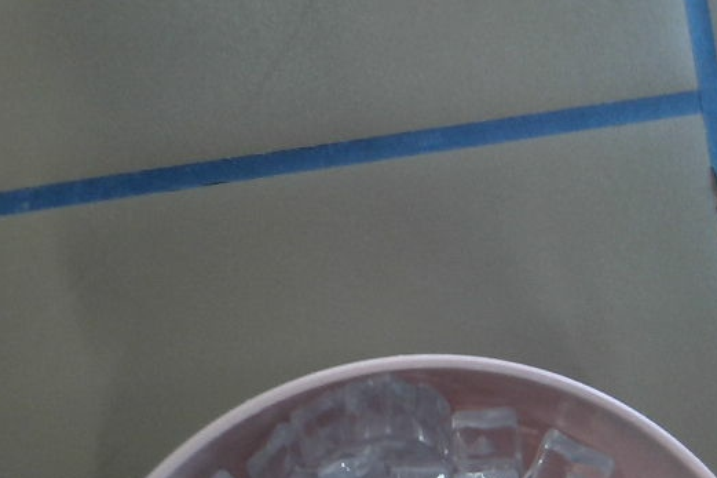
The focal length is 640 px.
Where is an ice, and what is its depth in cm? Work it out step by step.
Position in the image: (486, 441)
Edges: (452, 439), (519, 439)
Apparent size = 519 − 452 = 67 px
True size ≈ 2.3 cm
Distance from the camera = focal length × true size / apparent size = 640 × 2.3 / 67 = 22.0 cm
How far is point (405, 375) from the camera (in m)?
0.193
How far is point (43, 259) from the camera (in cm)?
26.2
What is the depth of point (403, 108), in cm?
26.7
